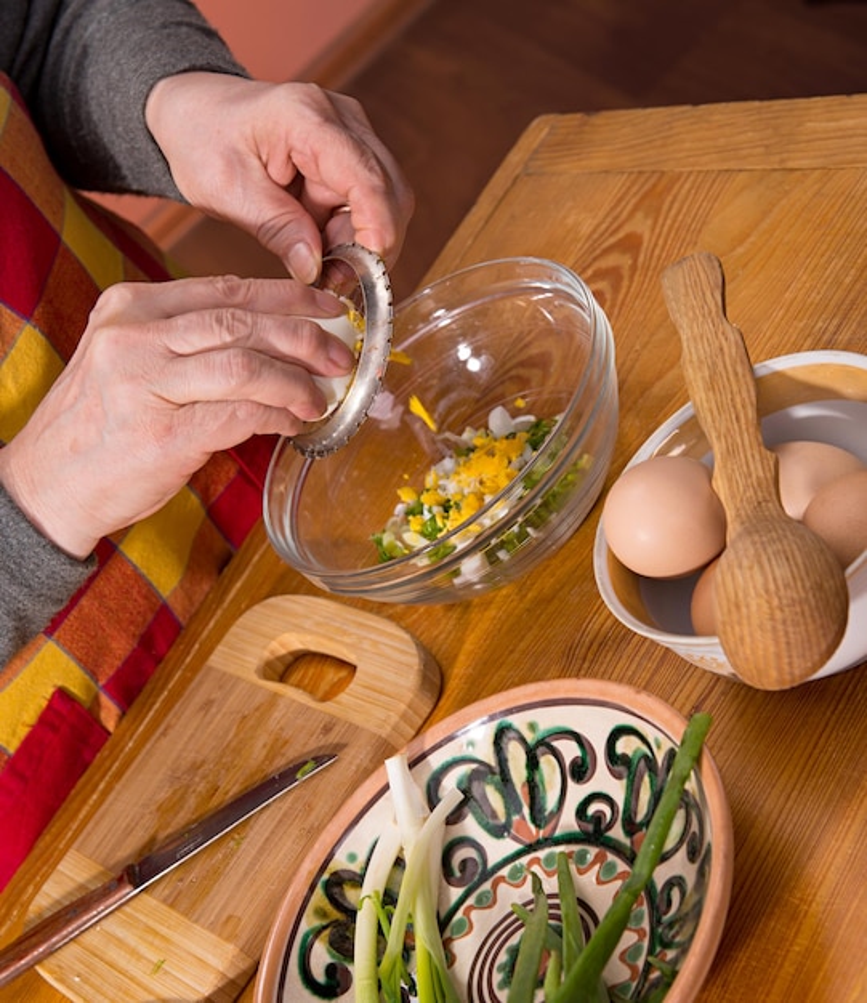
I want to know how far the wooden spoon is from the camera. Answer in cm. Tell me briefly. It's 56.2 cm away.
Give your best guess for how wide the brown egg at <664, 518> is. Answer in cm. Tell me briefly. The brown egg at <664, 518>: about 4.5 cm.
Need the closer of the decorated ceramic plate and the glass bowl at <422, 422> to the camera. Tell me briefly. The decorated ceramic plate.
How much length does the glass bowl at <422, 422> have, in cm? Tell me briefly. It's 18.0 cm long.
